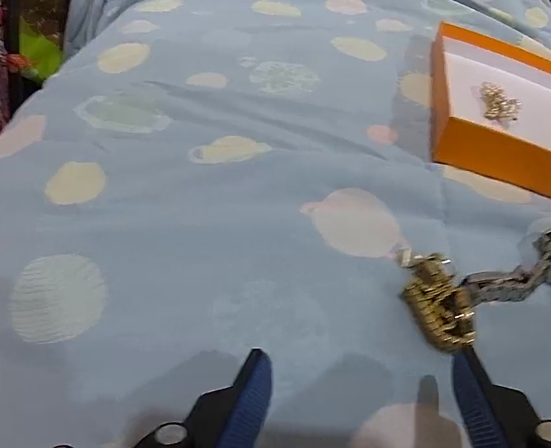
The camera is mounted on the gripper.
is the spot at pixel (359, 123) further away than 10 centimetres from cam Yes.
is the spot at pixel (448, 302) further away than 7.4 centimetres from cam Yes.
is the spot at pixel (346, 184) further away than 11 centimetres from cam Yes.
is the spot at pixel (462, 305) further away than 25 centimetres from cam No.
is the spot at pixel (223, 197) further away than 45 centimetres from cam No.
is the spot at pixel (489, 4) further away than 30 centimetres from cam Yes.
